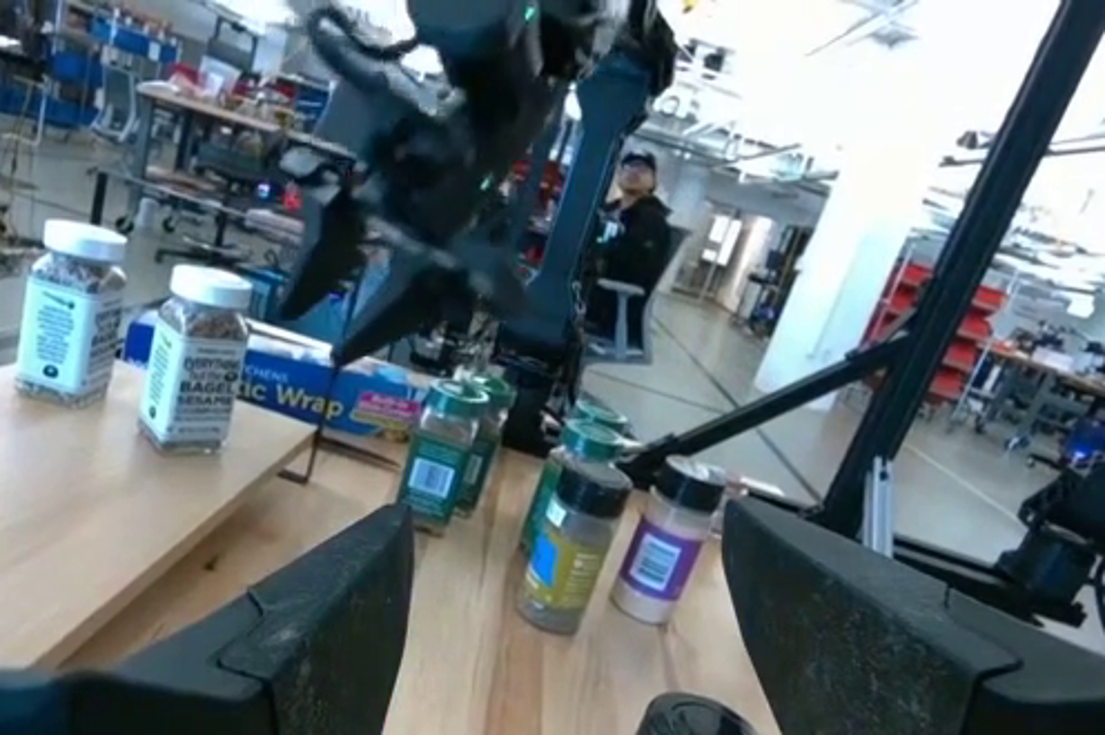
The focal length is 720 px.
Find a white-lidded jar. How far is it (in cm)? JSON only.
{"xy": [194, 353], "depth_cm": 42.9}
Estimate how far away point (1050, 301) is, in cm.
436.5
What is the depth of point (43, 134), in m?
4.084
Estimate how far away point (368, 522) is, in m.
0.096
